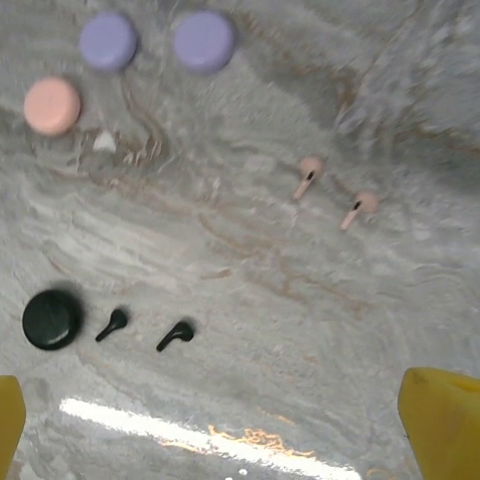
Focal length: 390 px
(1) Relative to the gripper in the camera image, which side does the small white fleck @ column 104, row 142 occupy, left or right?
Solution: left
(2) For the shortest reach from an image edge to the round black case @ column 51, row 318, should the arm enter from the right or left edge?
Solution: left
